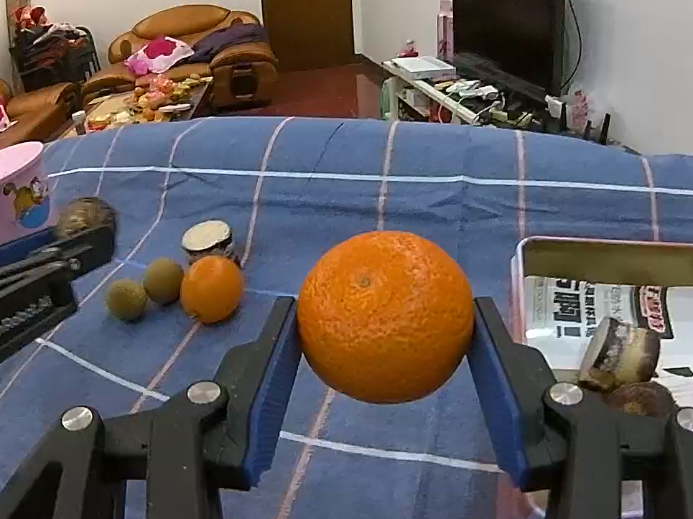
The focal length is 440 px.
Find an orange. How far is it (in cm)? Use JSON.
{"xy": [385, 304], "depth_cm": 9.7}
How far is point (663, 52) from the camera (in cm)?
105.7
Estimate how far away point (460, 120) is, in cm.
171.4
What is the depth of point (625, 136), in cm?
128.6
